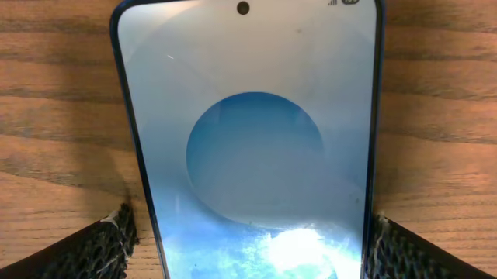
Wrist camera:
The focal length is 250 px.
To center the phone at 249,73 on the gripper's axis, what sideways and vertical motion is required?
The alignment correction needed for the phone at 249,73 in the gripper's own frame is 0.1 cm to the right and 5.7 cm up.
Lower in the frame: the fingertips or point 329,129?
The fingertips are lower in the frame.
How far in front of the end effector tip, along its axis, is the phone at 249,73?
The forward offset of the phone at 249,73 from the gripper's fingertips along the tool axis is 0.7 cm.
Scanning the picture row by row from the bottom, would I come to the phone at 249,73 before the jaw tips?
No.
